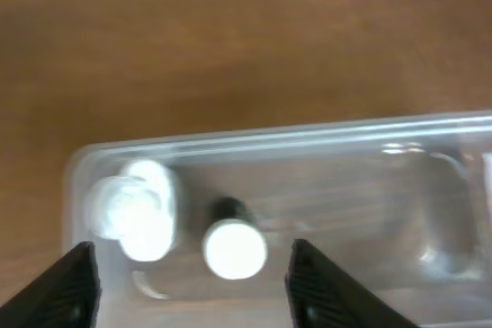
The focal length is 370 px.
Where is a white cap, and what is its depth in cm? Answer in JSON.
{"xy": [234, 242], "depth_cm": 19.7}
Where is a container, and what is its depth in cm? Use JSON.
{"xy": [414, 195], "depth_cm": 30.8}
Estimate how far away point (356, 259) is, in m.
0.302
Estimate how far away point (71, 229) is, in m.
0.320
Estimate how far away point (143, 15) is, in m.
0.356
